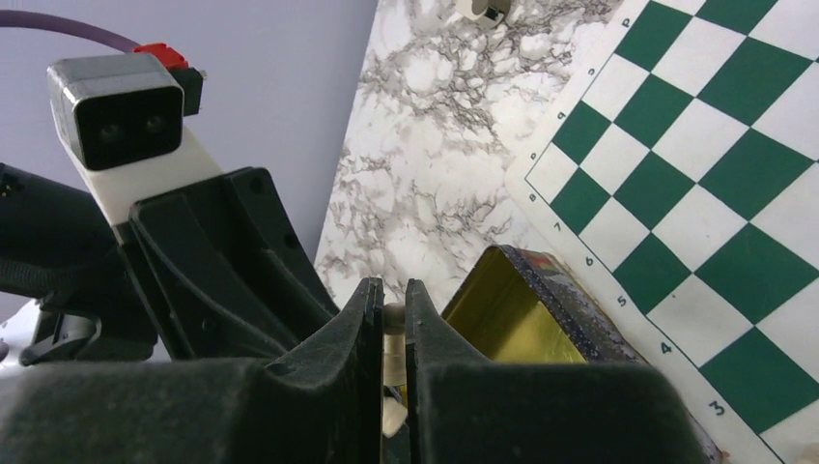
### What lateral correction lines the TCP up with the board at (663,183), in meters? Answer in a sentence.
The side offset from the fingertips to the board at (663,183) works out to 0.160 meters right.

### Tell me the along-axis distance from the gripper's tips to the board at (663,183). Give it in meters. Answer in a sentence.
For the fingertips to be even with the board at (663,183), the arm must advance 0.106 meters.

